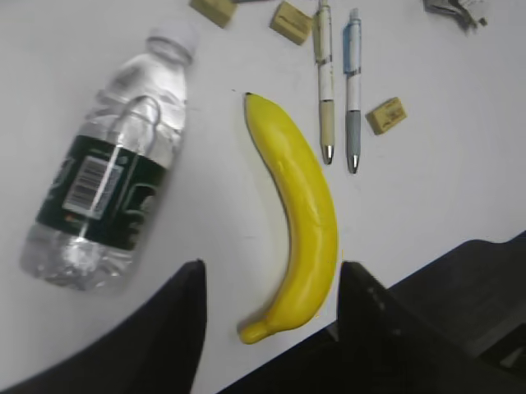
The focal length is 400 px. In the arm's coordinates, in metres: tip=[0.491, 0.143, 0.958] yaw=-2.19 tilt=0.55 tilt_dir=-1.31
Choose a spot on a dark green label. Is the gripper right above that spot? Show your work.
Dark green label: at (101, 196)
Going straight down, the gripper lands at: (174, 240)
Gap right in the image ≈ -0.049 m
Gap up in the image ≈ 0.030 m
Image right, in the arm's axes = (cos(yaw), sin(yaw)) = (cos(-2.19), sin(-2.19)) = (-0.580, -0.814)
Image up, in the arm's axes = (-sin(yaw), cos(yaw)) = (0.814, -0.580)
Move = gap right * image right + gap up * image up = -0.049 * (-0.580, -0.814) + 0.030 * (0.814, -0.580) = (0.053, 0.022) m
Goal = tip + move = (0.491, 0.143) + (0.053, 0.022) = (0.544, 0.165) m
Length of the move = sqrt(0.053^2 + 0.022^2) = 0.057 m
Lined up (within 0.02 m)? 0.057 >= 0.02, so no
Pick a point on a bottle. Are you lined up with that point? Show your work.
Bottle: at (83, 237)
Going straight down, the gripper lands at: (174, 240)
Gap right in the image ≈ -0.057 m
Gap up in the image ≈ 0.009 m
Image right, in the arm's axes = (cos(yaw), sin(yaw)) = (cos(-2.19), sin(-2.19)) = (-0.580, -0.814)
Image up, in the arm's axes = (-sin(yaw), cos(yaw)) = (0.814, -0.580)
Move = gap right * image right + gap up * image up = -0.057 * (-0.580, -0.814) + 0.009 * (0.814, -0.580) = (0.040, 0.041) m
Goal = tip + move = (0.491, 0.143) + (0.040, 0.041) = (0.531, 0.184) m
Length of the move = sqrt(0.040^2 + 0.041^2) = 0.057 m
Lined up (within 0.02 m)? 0.057 >= 0.02, so no
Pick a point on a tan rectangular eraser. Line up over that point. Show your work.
Tan rectangular eraser: at (289, 22)
Going straight down, the gripper lands at: (174, 240)
Gap right in the image ≈ 0.085 m
Gap up in the image ≈ 0.171 m
Image right, in the arm's axes = (cos(yaw), sin(yaw)) = (cos(-2.19), sin(-2.19)) = (-0.580, -0.814)
Image up, in the arm's axes = (-sin(yaw), cos(yaw)) = (0.814, -0.580)
Move = gap right * image right + gap up * image up = 0.085 * (-0.580, -0.814) + 0.171 * (0.814, -0.580) = (0.090, -0.168) m
Goal = tip + move = (0.491, 0.143) + (0.090, -0.168) = (0.581, -0.025) m
Length of the move = sqrt(0.090^2 + (-0.168)^2) = 0.191 m
Lined up before moving (within 0.02 m)? 0.191 >= 0.02, so no
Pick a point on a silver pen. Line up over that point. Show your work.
Silver pen: at (353, 29)
Going straight down, the gripper lands at: (174, 240)
Gap right in the image ≈ 0.149 m
Gap up in the image ≈ 0.179 m
Image right, in the arm's axes = (cos(yaw), sin(yaw)) = (cos(-2.19), sin(-2.19)) = (-0.580, -0.814)
Image up, in the arm's axes = (-sin(yaw), cos(yaw)) = (0.814, -0.580)
Move = gap right * image right + gap up * image up = 0.149 * (-0.580, -0.814) + 0.179 * (0.814, -0.580) = (0.059, -0.225) m
Goal = tip + move = (0.491, 0.143) + (0.059, -0.225) = (0.550, -0.082) m
Length of the move = sqrt(0.059^2 + (-0.225)^2) = 0.233 m
Lined up before moving (within 0.02 m)? 0.233 >= 0.02, so no
